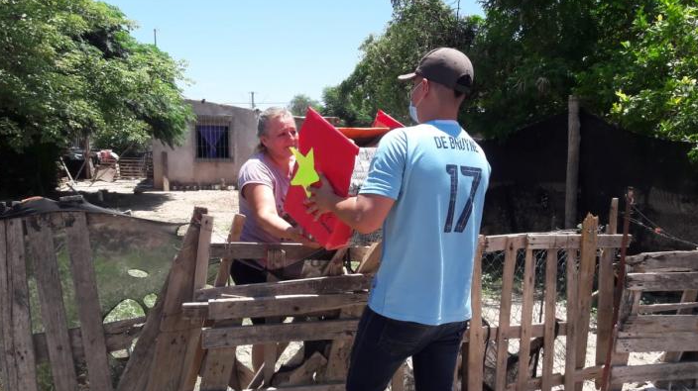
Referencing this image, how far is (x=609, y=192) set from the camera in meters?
6.82

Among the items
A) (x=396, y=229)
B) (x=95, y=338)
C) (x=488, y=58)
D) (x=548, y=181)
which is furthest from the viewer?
(x=488, y=58)

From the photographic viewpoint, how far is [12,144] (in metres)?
9.51

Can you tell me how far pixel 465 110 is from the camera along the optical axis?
9.69 metres

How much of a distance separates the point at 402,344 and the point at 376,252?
0.72 metres

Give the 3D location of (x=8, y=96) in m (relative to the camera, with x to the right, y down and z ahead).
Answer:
(-4.59, -1.34, 8.01)

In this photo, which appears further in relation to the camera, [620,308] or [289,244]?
[620,308]

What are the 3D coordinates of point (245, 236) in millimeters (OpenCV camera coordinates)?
(-500, 196, 2864)

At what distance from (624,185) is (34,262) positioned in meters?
6.01

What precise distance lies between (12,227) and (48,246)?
16cm

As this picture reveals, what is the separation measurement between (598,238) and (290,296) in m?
1.91

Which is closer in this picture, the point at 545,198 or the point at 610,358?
the point at 610,358

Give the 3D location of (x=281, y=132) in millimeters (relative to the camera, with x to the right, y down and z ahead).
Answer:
(-316, -295, 2763)

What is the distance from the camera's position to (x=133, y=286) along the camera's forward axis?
283cm

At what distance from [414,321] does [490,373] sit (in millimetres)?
1696

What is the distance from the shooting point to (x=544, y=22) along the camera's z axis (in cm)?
889

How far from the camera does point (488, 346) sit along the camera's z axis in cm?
332

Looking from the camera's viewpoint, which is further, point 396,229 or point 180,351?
point 180,351

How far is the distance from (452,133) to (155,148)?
1869cm

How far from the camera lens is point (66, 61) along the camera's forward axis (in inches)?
374

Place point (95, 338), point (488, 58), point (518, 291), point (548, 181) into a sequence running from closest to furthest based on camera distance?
point (95, 338)
point (518, 291)
point (548, 181)
point (488, 58)

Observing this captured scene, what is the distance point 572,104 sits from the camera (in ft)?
22.9

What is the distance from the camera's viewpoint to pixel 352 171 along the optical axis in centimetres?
206
